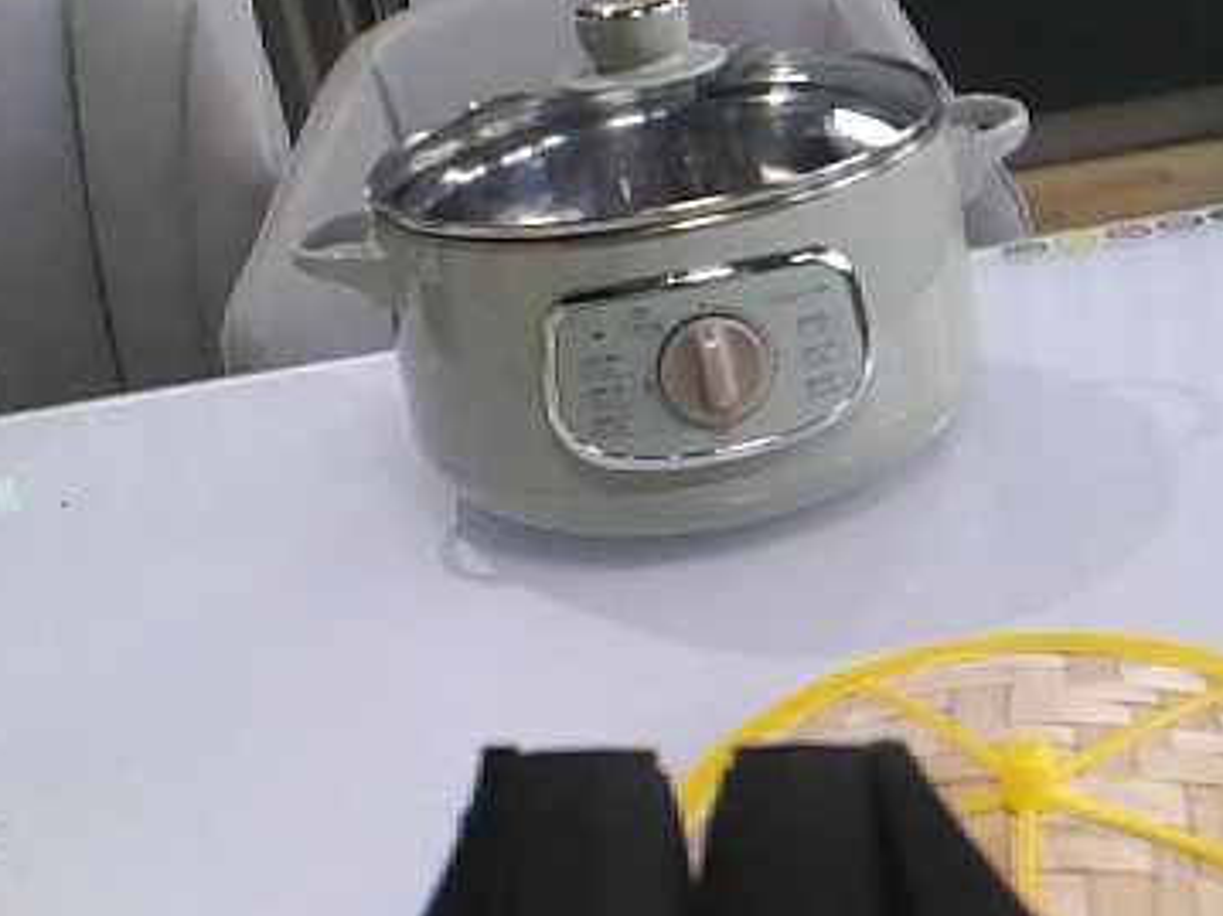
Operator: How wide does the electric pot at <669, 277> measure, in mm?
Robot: 252 mm
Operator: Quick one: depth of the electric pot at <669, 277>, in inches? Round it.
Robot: 23 in
